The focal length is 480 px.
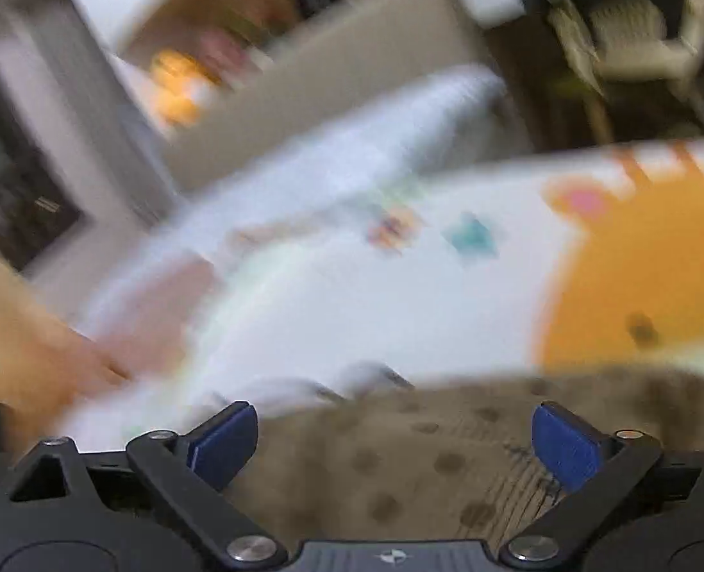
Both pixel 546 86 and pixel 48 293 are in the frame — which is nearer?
pixel 546 86

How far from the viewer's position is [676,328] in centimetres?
18.9

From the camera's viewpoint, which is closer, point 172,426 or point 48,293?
point 172,426

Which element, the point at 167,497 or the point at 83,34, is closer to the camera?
the point at 167,497

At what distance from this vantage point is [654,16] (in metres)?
0.790

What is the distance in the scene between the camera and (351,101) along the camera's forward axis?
1470 mm

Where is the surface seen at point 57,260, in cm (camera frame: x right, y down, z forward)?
(-168.8, -15.4, 238.2)

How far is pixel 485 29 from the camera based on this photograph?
50.86 inches

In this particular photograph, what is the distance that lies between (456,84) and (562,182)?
0.838 meters

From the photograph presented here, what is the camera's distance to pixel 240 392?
38.2 cm

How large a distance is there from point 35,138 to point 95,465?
118.54 inches

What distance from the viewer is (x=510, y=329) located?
26.2 centimetres

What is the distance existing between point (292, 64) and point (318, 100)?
15.6cm

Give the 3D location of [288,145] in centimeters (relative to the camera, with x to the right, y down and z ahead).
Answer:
(-23.5, -50.7, 168.4)

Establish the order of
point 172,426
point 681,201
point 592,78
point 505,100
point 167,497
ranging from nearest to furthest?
point 167,497, point 681,201, point 172,426, point 592,78, point 505,100

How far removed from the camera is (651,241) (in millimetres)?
245

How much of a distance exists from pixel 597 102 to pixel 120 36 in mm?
1966

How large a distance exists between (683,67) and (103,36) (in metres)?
2.240

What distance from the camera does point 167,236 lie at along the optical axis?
159.2cm

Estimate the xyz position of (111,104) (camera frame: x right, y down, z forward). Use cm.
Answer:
(-145.6, -107.8, 248.4)

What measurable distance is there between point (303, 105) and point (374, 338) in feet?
4.578

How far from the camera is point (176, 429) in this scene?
395mm

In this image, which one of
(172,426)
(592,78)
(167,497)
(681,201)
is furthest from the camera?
(592,78)
